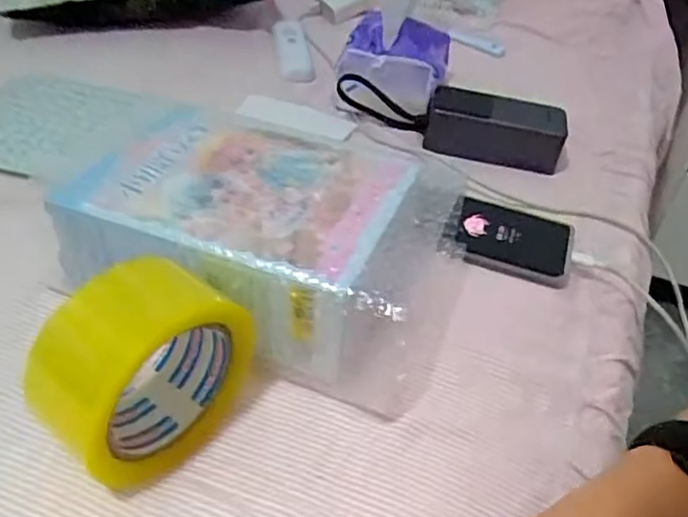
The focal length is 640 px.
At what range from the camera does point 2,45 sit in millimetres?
676

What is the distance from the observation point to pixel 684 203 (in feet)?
3.397

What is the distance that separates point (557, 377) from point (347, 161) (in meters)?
0.208

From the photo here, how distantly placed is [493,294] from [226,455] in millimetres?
231

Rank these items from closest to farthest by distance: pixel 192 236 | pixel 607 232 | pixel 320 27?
pixel 192 236 < pixel 607 232 < pixel 320 27

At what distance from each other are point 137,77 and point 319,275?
55.3 cm

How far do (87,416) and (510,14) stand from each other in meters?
0.768

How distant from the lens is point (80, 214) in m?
0.393

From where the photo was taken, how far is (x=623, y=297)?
0.526m

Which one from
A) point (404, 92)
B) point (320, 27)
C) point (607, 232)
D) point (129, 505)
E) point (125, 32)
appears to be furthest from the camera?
point (320, 27)

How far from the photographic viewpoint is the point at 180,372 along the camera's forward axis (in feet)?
1.252

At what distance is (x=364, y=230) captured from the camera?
0.389 m

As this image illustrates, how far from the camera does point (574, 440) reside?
0.405 meters

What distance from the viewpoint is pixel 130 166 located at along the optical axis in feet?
1.412

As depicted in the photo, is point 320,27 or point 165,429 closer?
point 165,429

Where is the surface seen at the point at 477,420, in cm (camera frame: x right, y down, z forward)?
(8.2, 9.9, 39.5)

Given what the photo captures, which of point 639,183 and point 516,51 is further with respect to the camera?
point 516,51

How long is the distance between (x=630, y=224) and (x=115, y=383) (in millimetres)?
484

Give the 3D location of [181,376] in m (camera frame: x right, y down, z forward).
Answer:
(-0.096, 0.070, 0.381)

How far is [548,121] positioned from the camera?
61.3 cm

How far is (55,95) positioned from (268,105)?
0.209 m

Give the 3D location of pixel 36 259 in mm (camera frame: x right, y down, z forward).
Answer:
(-220, 1, 460)

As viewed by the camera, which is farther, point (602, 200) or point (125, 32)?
point (125, 32)
